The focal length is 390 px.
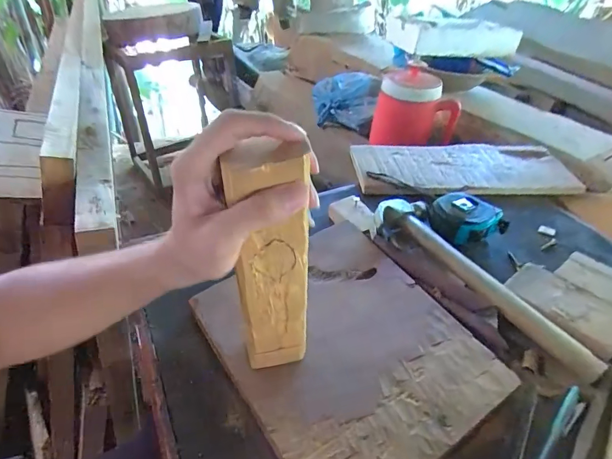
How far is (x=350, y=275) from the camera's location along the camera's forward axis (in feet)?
1.521

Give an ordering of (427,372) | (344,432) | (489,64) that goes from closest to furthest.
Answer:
1. (344,432)
2. (427,372)
3. (489,64)

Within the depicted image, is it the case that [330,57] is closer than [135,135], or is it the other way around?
[330,57]

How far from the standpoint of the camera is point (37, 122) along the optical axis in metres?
0.719

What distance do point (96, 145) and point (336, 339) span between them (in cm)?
38.5

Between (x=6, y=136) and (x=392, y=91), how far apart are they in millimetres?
838

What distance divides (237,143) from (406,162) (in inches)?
20.20

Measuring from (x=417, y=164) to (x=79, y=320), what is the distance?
22.55 inches

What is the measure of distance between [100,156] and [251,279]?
0.320 meters

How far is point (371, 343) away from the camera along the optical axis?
388mm

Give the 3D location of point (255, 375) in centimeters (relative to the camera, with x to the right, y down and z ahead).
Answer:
(-4.7, 13.4, 35.8)

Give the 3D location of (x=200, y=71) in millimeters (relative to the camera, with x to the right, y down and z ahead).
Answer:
(-494, -735, 1798)

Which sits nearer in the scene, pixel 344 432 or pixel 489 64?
pixel 344 432

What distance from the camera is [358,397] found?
34.9 centimetres

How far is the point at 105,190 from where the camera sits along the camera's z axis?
1.390ft

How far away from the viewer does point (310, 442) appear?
1.049 ft

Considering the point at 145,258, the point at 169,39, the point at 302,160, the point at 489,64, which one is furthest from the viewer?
the point at 169,39

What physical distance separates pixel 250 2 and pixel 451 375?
6.223 ft

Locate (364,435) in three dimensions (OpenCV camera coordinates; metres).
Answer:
(0.048, 0.169, 0.327)

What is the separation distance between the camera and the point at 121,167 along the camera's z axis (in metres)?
2.067

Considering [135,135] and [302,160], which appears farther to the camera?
[135,135]

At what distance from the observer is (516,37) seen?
111.4 centimetres

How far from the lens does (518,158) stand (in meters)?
0.718
